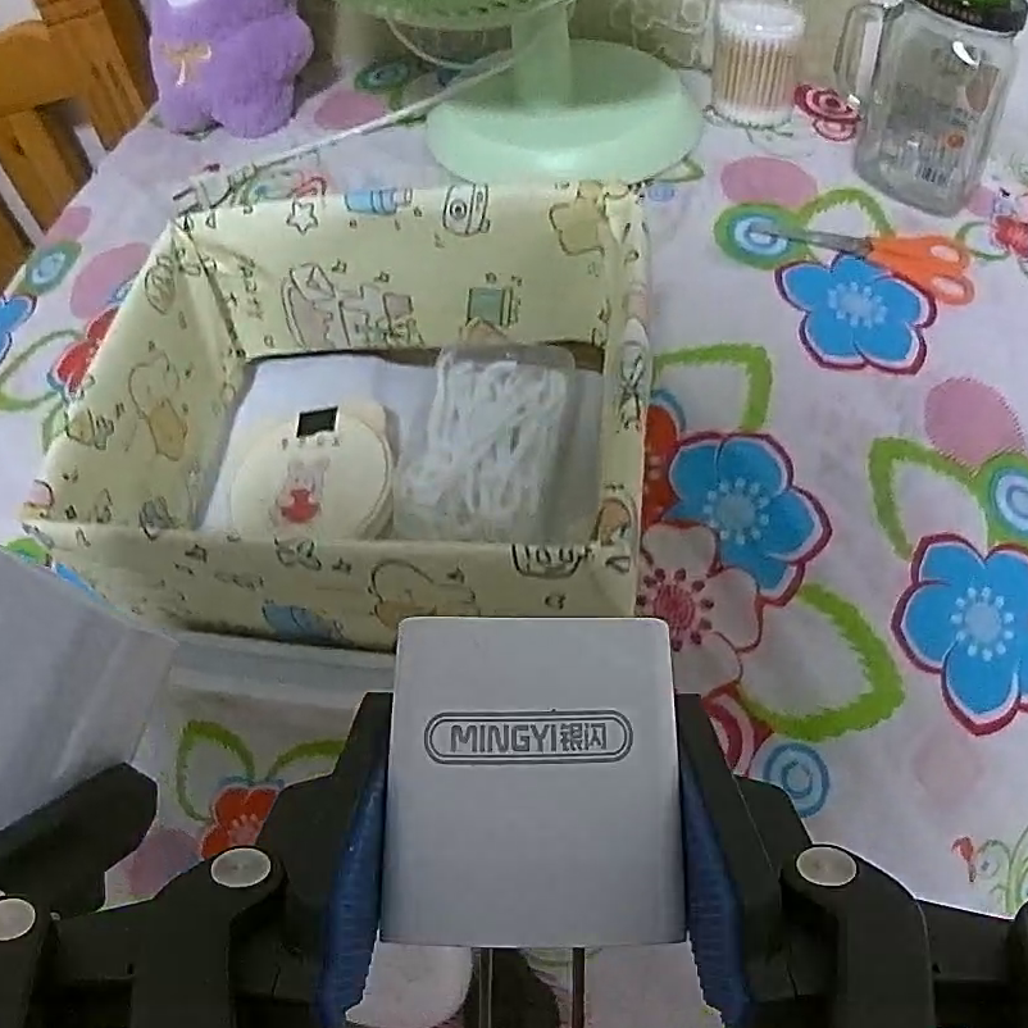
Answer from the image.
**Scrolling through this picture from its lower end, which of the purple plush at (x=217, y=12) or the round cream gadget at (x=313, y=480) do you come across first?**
The round cream gadget

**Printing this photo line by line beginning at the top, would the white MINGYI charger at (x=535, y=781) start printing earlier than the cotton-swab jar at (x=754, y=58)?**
No

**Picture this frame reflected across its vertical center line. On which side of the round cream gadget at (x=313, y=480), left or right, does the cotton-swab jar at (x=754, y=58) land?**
Left

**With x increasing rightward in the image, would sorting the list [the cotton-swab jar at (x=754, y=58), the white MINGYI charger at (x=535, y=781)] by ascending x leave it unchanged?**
No

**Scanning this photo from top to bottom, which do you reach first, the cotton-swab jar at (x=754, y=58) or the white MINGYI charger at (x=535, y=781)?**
The cotton-swab jar

